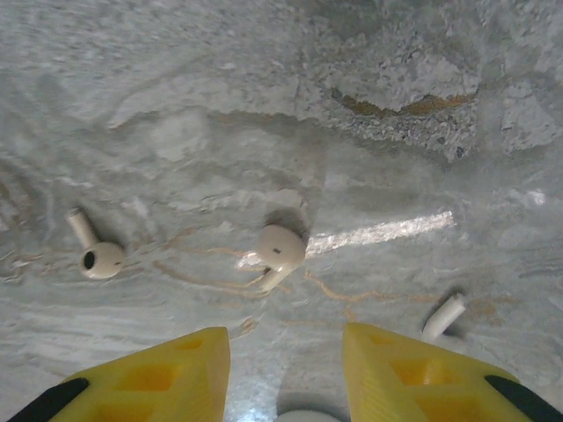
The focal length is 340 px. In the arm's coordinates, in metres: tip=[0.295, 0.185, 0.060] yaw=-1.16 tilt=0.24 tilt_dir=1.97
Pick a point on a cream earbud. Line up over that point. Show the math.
Cream earbud: pixel (282, 248)
Going straight down, the gripper lands at: (312, 255)
Error right in the picture ≈ -0.011 m
Error up in the picture ≈ 0.005 m
Picture right, in the arm's axes = (cos(yaw), sin(yaw)) = (cos(-1.16), sin(-1.16)) = (0.399, -0.917)
Picture up, in the arm's axes = (-sin(yaw), cos(yaw)) = (0.917, 0.399)
Move = error right · picture right + error up · picture up = -0.011 · (0.399, -0.917) + 0.005 · (0.917, 0.399) = (0.000, 0.012) m
Target = tip + move = (0.295, 0.185) + (0.000, 0.012) = (0.295, 0.197) m
Distance to move = √(0.000² + 0.012²) = 0.012 m
Already lined up (within 0.02 m)? 0.012 < 0.02, so yes
